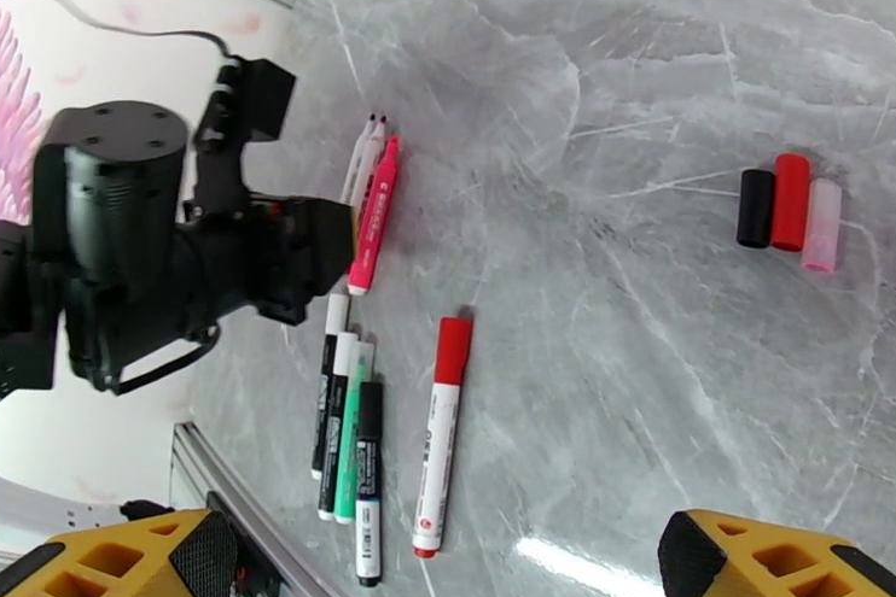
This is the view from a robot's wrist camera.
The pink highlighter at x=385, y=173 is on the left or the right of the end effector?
left
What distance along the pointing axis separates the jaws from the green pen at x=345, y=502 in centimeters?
17.4
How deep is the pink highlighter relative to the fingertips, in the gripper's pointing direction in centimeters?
31.8
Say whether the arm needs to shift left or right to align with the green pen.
left
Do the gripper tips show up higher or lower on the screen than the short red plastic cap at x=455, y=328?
lower
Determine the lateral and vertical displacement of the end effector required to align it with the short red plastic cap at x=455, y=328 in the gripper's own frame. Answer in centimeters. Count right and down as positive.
[0.4, 6.6]
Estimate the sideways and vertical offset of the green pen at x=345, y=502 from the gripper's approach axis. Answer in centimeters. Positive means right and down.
[-7.2, 19.9]
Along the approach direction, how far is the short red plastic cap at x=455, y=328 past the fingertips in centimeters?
19.2
